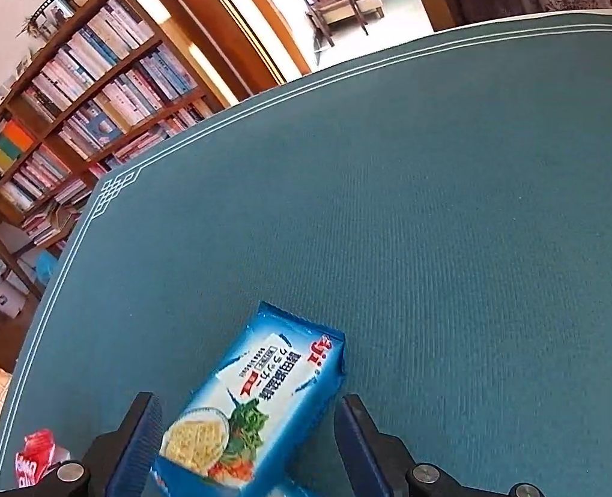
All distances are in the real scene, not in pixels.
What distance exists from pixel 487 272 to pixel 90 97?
1.54 metres

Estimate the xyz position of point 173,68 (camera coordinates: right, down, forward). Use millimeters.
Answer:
(-432, -656, 1140)

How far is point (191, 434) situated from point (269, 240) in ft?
0.44

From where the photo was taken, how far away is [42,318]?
1.086 feet

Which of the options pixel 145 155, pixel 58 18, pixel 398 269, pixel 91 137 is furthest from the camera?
pixel 91 137

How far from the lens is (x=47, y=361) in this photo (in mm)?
277

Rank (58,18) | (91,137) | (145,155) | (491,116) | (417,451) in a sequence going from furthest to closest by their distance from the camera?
1. (91,137)
2. (58,18)
3. (145,155)
4. (491,116)
5. (417,451)

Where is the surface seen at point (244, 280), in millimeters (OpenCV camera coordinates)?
(-37, 19, 221)

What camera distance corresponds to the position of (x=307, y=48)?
2.44 metres

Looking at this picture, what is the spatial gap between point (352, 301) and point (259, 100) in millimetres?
273

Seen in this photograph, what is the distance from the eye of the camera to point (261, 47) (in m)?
1.26

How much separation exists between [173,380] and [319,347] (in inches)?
4.08

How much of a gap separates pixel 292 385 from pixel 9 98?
69.31 inches

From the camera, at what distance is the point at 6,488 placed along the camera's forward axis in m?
0.20

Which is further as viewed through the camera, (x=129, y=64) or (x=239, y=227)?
(x=129, y=64)

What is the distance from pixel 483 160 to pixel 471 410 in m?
0.14

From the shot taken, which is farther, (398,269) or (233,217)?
(233,217)

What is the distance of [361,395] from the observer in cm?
14.8

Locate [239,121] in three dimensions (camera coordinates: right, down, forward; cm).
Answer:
(-6.3, -13.2, 36.0)

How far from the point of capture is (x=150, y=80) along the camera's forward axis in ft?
3.87

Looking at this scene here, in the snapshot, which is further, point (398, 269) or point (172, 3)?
point (172, 3)

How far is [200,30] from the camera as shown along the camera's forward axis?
1.15m

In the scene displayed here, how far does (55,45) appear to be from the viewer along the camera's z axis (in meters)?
1.01
